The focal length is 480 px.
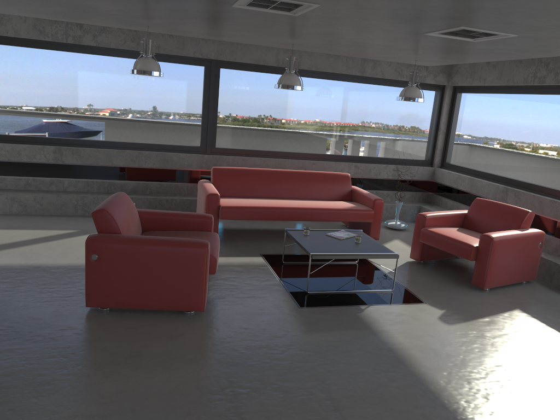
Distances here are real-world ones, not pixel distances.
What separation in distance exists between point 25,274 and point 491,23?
15.8ft

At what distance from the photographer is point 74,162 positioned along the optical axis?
7322mm

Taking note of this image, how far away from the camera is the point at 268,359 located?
3694mm

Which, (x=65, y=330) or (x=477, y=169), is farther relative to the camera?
(x=477, y=169)

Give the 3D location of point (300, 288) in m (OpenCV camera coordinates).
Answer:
(0.22, 0.84, 5.17)

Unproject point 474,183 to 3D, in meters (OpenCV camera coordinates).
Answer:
(3.20, -0.44, 7.96)

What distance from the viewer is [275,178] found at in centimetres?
739

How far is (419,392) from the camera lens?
11.3 feet

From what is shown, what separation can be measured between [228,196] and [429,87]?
4290 mm

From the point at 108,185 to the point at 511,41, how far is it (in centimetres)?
581

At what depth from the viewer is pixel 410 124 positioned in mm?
8864

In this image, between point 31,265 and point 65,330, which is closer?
point 65,330

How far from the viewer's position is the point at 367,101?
28.0 ft

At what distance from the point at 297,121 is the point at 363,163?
1.44 m

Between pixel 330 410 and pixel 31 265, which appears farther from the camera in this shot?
pixel 31 265

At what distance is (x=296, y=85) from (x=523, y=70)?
3.43 meters

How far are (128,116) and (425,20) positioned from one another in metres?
5.09

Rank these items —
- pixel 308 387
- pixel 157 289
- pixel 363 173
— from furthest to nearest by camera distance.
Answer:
pixel 363 173 → pixel 157 289 → pixel 308 387

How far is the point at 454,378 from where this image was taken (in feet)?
12.0

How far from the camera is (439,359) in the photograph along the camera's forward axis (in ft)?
12.9

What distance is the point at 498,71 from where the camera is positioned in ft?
24.6

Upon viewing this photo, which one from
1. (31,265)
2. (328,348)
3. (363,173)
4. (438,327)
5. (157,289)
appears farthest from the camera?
(363,173)

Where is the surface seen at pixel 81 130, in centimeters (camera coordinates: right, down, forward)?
(-302, -121, 739)
